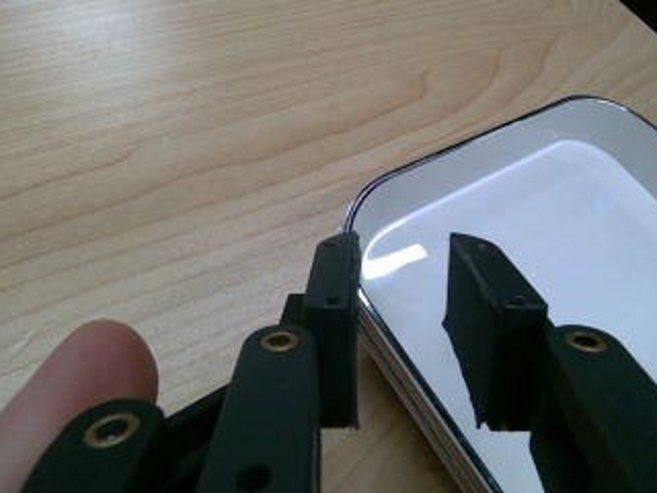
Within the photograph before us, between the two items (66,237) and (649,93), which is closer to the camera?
(66,237)

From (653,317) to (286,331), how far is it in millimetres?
153

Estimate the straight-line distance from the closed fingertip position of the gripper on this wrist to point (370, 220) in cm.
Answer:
2.9

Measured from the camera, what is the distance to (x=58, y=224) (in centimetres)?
13.6

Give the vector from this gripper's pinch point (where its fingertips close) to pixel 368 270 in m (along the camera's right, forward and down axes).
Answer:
(-0.008, 0.021, 0.001)

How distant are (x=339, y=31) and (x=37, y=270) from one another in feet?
0.524

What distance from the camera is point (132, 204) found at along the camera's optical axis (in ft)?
0.471

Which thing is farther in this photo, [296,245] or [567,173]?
[567,173]

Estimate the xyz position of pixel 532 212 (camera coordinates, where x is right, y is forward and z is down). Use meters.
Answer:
(0.077, 0.162, -0.013)

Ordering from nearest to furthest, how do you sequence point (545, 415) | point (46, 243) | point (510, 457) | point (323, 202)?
point (545, 415) → point (510, 457) → point (46, 243) → point (323, 202)

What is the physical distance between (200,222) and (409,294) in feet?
0.229

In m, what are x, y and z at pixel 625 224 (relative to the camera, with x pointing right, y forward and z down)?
(0.120, 0.170, -0.009)

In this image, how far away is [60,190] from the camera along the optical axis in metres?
0.141

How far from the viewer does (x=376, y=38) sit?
0.700 ft

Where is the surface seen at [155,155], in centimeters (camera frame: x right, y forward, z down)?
(-5.8, 15.4, -3.1)

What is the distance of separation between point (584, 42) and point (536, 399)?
271mm

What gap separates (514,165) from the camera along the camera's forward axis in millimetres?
171

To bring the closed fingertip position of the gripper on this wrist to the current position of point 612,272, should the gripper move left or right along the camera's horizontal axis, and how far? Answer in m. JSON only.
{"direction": "right", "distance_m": 0.087}

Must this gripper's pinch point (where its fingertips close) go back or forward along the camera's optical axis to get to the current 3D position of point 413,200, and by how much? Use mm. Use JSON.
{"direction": "forward", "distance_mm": 34}

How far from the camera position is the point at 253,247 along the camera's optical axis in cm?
14.4

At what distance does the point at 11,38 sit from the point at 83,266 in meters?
0.098

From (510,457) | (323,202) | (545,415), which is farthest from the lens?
(323,202)

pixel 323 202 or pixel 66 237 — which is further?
pixel 323 202

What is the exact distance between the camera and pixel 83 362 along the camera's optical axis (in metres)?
0.079

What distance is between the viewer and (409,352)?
11.4 centimetres

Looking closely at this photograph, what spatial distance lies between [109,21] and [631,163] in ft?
0.726

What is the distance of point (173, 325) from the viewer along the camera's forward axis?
12.7 centimetres
